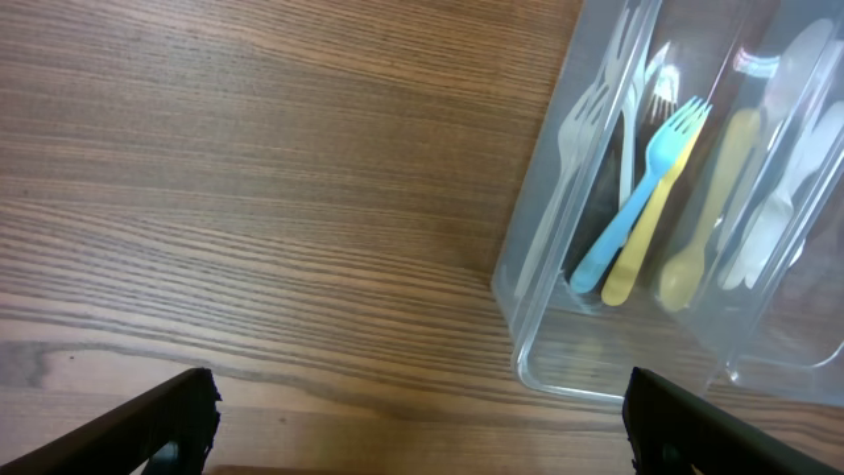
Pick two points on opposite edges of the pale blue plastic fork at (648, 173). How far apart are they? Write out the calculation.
Real size ≈ 16.6 cm
Endpoints: (573, 289), (698, 98)
Size in the image = √((698 - 573)² + (289 - 98)²) = 228 px
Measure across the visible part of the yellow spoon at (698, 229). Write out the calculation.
Real size ≈ 16.5 cm
Endpoints: (667, 309), (747, 109)
Size in the image = √((747 - 667)² + (309 - 109)²) = 215 px
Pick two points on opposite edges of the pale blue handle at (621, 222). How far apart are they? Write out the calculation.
Real size ≈ 10.7 cm
Endpoints: (575, 292), (654, 174)
Size in the image = √((654 - 575)² + (292 - 174)²) = 142 px
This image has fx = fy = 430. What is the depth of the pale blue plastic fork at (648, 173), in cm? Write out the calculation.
Distance = focal length × real size / size in the image = 430 × 16.6 / 228 = 31.3 cm
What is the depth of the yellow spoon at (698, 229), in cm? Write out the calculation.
Distance = focal length × real size / size in the image = 430 × 16.5 / 215 = 33.0 cm
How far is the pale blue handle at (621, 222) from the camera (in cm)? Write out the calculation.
Distance = focal length × real size / size in the image = 430 × 10.7 / 142 = 32.4 cm
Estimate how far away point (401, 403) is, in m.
0.363
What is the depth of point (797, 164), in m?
0.328
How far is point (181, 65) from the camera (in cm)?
26.6
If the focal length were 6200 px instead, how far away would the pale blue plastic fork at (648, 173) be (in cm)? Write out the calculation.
Distance = focal length × real size / size in the image = 6200 × 16.6 / 228 = 451.4 cm
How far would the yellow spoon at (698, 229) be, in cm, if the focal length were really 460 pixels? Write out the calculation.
Distance = focal length × real size / size in the image = 460 × 16.5 / 215 = 35.3 cm
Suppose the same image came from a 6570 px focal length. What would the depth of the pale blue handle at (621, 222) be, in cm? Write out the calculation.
Distance = focal length × real size / size in the image = 6570 × 10.7 / 142 = 495.1 cm
